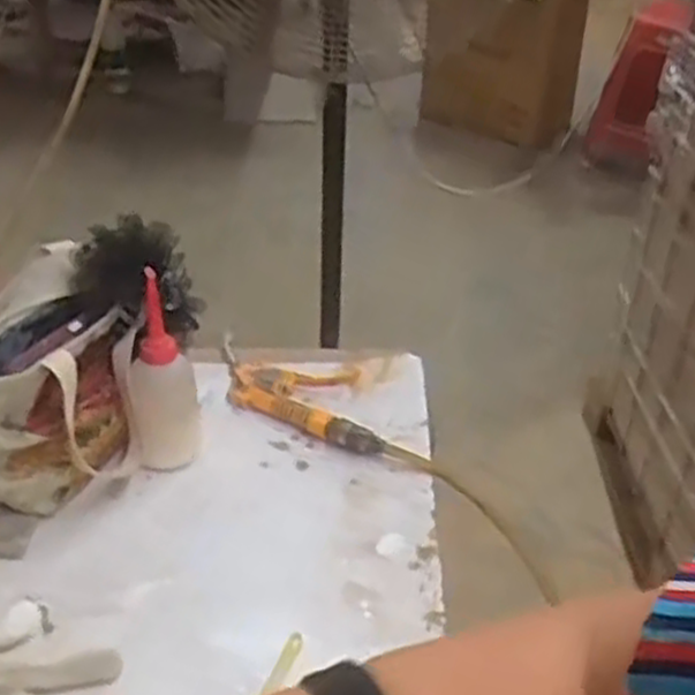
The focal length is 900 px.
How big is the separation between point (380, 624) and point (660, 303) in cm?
92.0

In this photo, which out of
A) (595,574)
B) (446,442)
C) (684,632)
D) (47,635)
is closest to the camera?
(684,632)

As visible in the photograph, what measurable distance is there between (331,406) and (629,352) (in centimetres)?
79.9

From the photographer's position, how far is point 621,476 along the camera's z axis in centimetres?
164.1

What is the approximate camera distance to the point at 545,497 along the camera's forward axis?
1.901 meters

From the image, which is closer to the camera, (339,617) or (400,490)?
(339,617)

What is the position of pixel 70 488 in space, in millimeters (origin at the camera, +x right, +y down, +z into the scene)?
(-228, 116, 749)

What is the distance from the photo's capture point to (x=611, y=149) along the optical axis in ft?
7.998

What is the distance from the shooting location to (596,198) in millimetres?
2609

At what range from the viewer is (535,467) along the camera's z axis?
6.232 ft

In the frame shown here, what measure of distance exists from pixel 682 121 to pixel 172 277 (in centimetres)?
87.8

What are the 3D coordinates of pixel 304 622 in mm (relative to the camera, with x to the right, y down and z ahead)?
(-31, 201, 663)

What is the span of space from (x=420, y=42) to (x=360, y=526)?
205.5 cm

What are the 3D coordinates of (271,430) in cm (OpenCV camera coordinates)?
(-7.0, 7.7, 83.7)

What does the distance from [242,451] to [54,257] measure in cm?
23.7

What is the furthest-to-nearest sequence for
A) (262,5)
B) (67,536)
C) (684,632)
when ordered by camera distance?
1. (262,5)
2. (67,536)
3. (684,632)

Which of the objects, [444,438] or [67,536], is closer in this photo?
[67,536]

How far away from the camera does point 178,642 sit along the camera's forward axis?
2.082ft

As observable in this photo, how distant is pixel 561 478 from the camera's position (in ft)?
6.258

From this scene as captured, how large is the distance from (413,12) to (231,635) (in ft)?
6.996

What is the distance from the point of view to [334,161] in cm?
141.5

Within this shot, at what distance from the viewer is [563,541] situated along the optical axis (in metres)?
1.622
